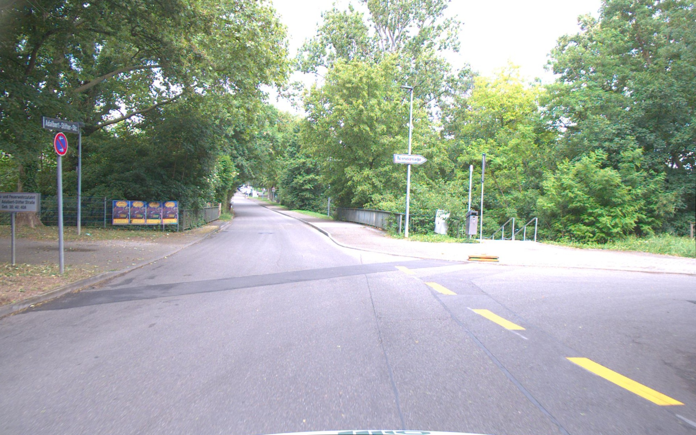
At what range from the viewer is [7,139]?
38.9 feet

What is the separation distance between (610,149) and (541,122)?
5.27 meters

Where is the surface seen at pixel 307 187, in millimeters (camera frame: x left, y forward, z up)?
(6248, 79189, 3406)

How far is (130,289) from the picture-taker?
1032 cm

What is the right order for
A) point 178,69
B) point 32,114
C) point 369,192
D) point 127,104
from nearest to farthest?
1. point 32,114
2. point 178,69
3. point 127,104
4. point 369,192

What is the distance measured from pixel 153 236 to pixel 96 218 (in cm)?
428

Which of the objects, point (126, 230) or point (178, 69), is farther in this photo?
point (126, 230)

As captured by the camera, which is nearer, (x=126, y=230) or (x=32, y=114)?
(x=32, y=114)

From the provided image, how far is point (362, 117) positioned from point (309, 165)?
37888mm

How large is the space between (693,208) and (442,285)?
23.0m

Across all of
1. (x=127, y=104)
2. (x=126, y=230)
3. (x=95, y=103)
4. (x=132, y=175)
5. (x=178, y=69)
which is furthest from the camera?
(x=127, y=104)

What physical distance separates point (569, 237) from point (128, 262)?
2035 centimetres

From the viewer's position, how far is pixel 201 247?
19868 mm

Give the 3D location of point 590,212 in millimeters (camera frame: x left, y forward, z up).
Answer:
(-10989, 27146, 57)

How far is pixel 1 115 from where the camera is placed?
11452mm

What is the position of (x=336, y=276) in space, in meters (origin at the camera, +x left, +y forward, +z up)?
(0.37, 12.75, -1.29)

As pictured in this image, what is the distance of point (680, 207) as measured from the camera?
32855 mm

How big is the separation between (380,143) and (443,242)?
19399 millimetres

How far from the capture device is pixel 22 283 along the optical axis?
9.98m

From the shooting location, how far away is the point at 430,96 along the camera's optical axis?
50.3 m

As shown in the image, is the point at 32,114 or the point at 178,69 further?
the point at 178,69

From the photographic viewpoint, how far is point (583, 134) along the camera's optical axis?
31.3m

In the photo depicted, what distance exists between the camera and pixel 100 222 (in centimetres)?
2586
